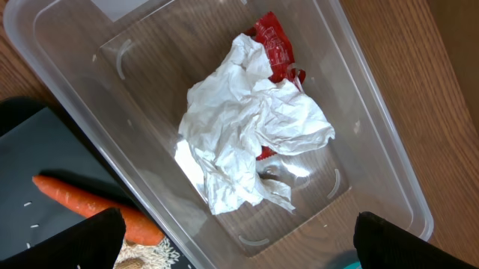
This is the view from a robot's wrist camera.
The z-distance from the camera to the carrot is 22.8 centimetres.
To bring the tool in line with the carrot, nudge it left.
